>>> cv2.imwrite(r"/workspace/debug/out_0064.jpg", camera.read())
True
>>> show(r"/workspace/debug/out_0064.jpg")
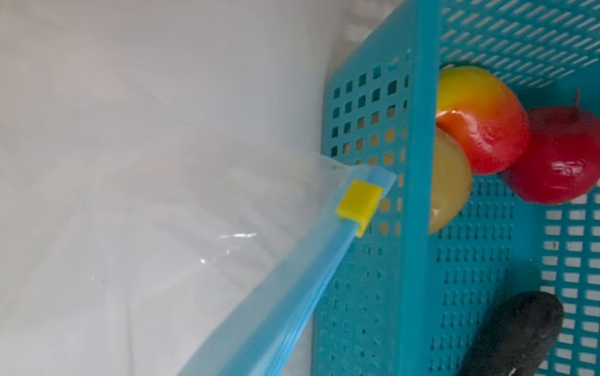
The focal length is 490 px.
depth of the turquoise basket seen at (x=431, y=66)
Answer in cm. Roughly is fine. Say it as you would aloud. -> twenty-four centimetres
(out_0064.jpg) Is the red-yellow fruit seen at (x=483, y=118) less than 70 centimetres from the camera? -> yes
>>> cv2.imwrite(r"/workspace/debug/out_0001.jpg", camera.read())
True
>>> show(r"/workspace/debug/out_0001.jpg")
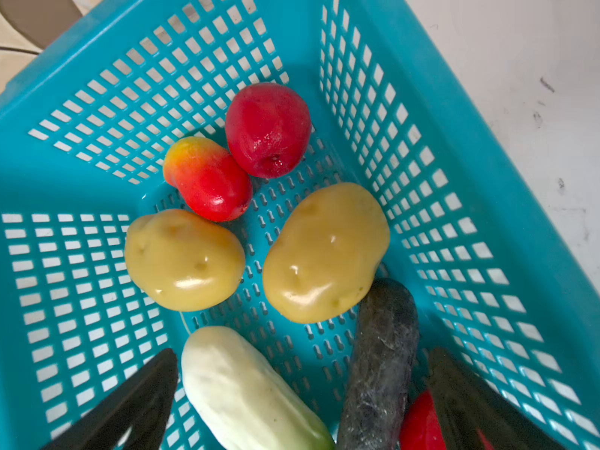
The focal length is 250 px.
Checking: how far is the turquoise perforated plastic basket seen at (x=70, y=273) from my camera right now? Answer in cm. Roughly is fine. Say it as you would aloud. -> eighteen centimetres
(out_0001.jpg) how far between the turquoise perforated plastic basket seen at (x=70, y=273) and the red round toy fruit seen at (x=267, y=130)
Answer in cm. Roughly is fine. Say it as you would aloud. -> seventeen centimetres
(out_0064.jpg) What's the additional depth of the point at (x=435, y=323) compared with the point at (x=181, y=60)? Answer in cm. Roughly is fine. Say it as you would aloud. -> eleven centimetres
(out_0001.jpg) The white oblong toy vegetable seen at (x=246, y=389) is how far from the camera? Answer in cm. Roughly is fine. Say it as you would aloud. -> sixteen centimetres
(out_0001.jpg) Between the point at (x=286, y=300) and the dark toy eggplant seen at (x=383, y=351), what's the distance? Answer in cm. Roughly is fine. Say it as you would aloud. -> six centimetres
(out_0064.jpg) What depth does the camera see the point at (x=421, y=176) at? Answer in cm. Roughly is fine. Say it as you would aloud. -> twenty-four centimetres
